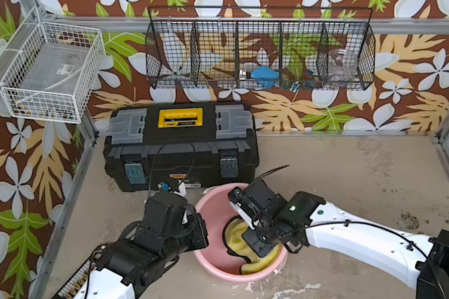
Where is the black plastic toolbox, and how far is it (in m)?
(171, 144), 0.966 m
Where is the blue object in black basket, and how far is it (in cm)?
(266, 76), 96.3 cm
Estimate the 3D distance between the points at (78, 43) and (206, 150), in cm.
43.1
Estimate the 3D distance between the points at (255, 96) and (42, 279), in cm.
78.7
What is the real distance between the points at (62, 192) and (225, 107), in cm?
54.8
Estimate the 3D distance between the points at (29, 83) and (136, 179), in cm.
33.5
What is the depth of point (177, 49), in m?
0.990
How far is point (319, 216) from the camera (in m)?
0.588
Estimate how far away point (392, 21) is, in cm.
95.8
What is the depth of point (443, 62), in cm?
106.6
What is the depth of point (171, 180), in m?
1.046
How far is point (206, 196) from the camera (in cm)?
80.9
